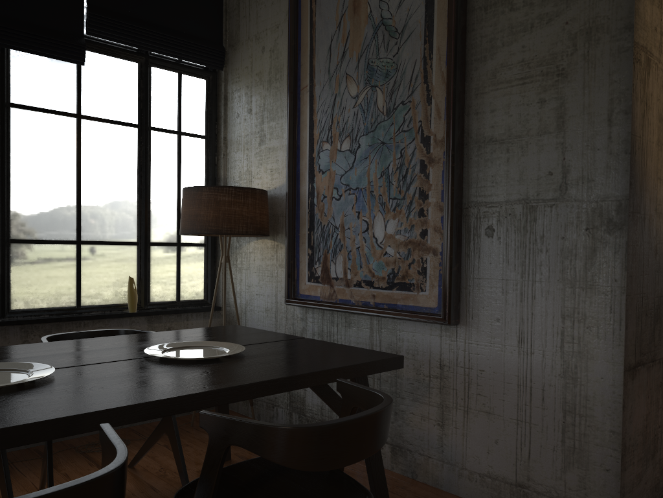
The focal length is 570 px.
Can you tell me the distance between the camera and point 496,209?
3.47 metres

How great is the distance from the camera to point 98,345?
327cm

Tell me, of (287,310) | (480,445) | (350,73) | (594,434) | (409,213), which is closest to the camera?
(594,434)

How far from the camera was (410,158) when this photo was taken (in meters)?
3.87

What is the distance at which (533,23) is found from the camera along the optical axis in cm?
329

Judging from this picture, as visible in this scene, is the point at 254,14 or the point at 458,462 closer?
the point at 458,462

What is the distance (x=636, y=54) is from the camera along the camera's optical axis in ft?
9.62

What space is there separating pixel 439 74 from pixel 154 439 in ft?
10.1

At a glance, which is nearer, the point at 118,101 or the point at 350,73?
the point at 350,73

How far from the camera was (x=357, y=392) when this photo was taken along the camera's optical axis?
2.46 metres

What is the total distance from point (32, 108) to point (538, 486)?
447 centimetres

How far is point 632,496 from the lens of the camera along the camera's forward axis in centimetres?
309

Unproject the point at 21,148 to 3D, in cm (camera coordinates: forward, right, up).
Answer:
(444, -239, 92)

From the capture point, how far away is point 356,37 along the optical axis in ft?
13.9

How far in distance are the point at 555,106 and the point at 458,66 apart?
67cm

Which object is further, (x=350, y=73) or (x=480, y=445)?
(x=350, y=73)

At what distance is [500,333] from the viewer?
3.46 metres

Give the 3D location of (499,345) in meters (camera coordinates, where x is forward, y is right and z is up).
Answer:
(3.46, 1.01, -0.47)

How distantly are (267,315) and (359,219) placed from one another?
4.69 feet

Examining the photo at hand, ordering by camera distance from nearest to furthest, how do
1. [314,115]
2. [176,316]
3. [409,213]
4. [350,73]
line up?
[409,213] < [350,73] < [314,115] < [176,316]

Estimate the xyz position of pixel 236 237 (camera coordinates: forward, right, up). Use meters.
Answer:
(5.48, -0.91, 0.29)

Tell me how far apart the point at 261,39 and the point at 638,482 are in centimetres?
445

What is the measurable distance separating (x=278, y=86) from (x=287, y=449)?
381cm
